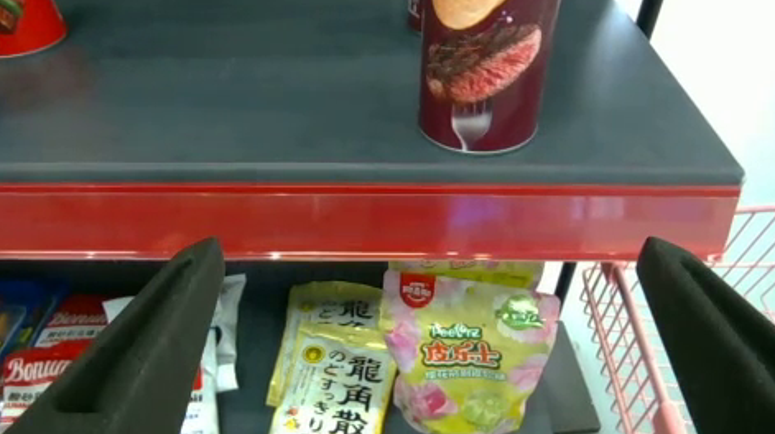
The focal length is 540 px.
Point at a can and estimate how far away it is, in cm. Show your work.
Location: (489, 17)
Edges: (422, 64), (547, 66)
Size in the image = sqrt((547 - 422)**2 + (66 - 64)**2) = 125 px
True size ~ 5.9 cm
Distance from the camera = focal length * true size / size in the image = 540 * 5.9 / 125 = 25.5 cm
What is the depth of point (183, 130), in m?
0.299
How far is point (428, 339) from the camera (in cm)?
53.4
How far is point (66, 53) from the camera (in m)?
0.379
